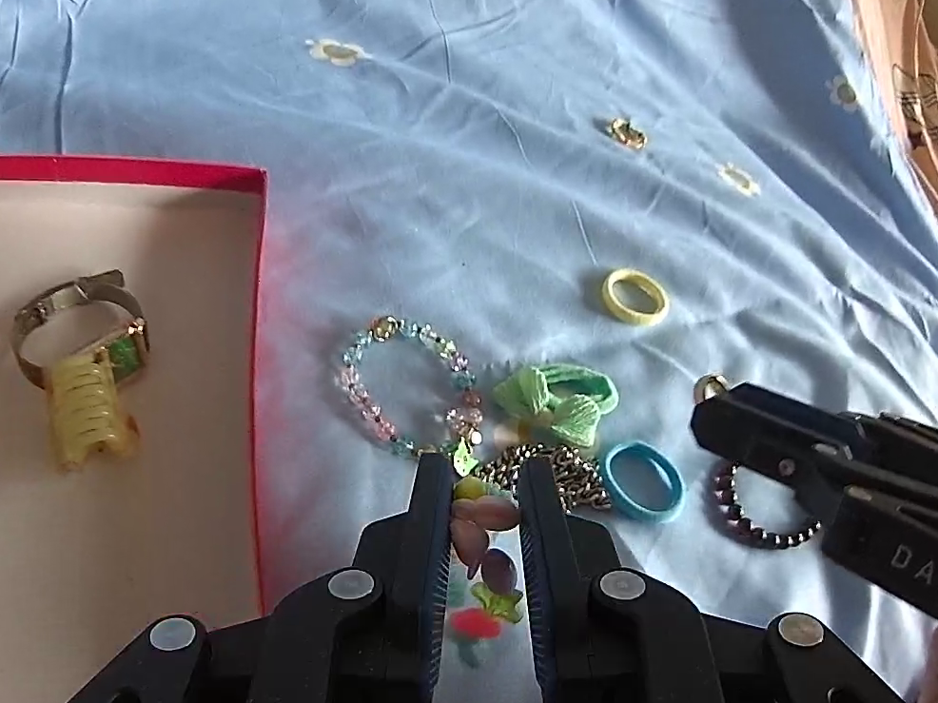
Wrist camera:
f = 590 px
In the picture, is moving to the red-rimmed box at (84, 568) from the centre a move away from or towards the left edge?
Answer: towards
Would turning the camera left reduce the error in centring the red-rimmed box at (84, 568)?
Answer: yes
